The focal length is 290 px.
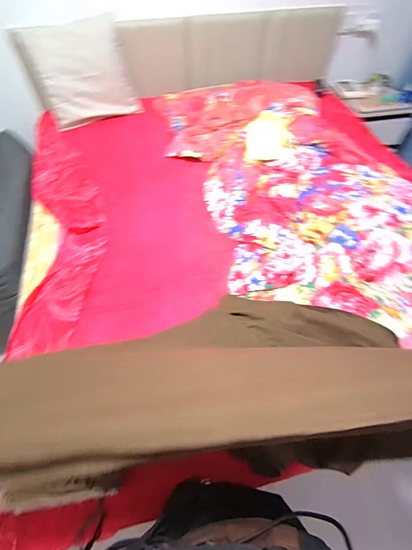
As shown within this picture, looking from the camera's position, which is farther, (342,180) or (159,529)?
(342,180)

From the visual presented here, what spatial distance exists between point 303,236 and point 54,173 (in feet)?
3.700

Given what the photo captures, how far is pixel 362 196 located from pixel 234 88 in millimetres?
933

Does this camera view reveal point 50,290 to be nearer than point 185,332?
No

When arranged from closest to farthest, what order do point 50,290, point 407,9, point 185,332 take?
point 185,332 → point 50,290 → point 407,9

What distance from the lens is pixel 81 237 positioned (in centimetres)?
112.4

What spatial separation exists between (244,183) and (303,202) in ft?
0.905

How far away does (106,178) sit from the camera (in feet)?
4.367

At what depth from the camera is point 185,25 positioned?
59.20 inches

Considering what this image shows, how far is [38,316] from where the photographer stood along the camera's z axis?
0.944 m

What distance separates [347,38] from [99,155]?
5.383 feet

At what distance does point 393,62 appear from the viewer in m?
1.806

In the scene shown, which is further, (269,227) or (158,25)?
(158,25)

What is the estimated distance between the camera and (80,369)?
54.9 centimetres

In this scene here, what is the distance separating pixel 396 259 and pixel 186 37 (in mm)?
1526

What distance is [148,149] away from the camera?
1.460m

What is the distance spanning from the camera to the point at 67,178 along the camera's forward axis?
4.308ft

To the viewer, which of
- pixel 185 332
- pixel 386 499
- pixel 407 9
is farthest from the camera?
pixel 407 9

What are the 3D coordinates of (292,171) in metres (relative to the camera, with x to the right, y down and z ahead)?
(0.371, -0.442, 1.246)

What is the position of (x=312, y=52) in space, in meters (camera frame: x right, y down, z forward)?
(0.643, -1.343, 1.756)

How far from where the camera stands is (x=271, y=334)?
2.489 feet

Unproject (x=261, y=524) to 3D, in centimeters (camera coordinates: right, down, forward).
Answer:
(7.4, 33.4, 39.0)

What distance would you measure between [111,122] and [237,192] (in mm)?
875
